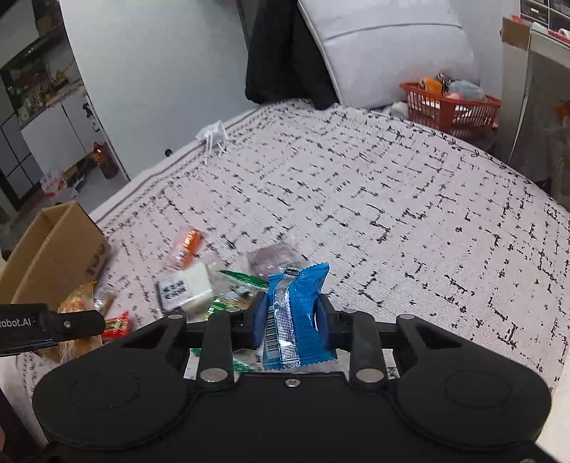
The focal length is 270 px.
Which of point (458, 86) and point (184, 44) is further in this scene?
point (184, 44)

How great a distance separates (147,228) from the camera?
35.9 centimetres

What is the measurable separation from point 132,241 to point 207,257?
6.06 inches

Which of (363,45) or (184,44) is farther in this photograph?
(184,44)

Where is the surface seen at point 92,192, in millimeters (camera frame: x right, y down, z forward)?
(-1437, -307, 1496)

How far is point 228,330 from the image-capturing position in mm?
81

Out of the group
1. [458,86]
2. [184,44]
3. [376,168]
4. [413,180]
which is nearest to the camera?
[413,180]

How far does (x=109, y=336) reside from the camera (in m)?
0.226

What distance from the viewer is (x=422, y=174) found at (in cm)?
31.9

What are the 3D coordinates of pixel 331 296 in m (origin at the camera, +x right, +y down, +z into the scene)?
(0.035, 0.054, 0.228)

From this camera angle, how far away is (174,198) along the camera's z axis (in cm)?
38.7

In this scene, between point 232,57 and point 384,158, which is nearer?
point 384,158

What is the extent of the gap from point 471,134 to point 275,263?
0.426 m

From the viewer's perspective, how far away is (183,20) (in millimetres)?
961

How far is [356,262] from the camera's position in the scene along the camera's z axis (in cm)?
24.8

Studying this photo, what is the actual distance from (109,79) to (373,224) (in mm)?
1389

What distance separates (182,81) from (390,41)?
1190 mm

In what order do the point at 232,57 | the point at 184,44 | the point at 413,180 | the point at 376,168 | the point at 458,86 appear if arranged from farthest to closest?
the point at 232,57 → the point at 184,44 → the point at 458,86 → the point at 376,168 → the point at 413,180

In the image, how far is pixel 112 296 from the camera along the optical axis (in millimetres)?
276

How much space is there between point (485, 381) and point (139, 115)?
152.0 centimetres

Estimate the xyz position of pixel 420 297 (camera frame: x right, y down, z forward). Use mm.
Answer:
(110, 54, 207)

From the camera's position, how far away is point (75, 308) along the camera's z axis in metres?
0.148

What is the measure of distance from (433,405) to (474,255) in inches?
9.20
